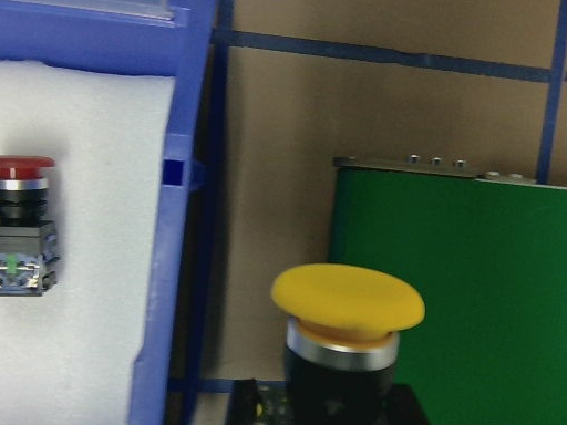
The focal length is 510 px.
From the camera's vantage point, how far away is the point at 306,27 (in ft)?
1.156

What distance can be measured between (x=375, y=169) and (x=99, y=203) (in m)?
0.168

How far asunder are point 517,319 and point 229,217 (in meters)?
0.197

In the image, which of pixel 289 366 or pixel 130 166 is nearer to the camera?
pixel 289 366

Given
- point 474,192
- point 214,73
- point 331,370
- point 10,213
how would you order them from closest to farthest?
point 331,370, point 10,213, point 474,192, point 214,73

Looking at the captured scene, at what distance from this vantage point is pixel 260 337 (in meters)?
0.365

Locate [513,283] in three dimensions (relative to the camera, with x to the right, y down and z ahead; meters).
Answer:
(0.141, 0.044, 0.313)

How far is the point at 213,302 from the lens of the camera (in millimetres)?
359

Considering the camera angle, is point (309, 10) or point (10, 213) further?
point (309, 10)

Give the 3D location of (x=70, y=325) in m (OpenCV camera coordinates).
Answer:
(-0.133, 0.071, 0.319)

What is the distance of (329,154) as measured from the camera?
0.360m

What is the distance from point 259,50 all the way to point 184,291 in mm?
173

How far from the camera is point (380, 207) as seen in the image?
29.9cm

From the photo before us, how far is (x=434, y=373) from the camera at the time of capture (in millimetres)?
310

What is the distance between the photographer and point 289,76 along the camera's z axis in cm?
35.4

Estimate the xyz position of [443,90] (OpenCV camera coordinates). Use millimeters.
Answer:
(114, -87, 366)

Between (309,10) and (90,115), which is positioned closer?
(90,115)

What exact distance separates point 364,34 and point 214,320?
0.225 metres

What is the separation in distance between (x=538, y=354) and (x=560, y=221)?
0.084 meters

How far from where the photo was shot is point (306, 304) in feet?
0.438

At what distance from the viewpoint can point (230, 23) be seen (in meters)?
0.347

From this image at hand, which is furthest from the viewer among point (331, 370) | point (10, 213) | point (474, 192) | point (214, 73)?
point (214, 73)

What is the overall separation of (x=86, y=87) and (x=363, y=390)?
257 millimetres
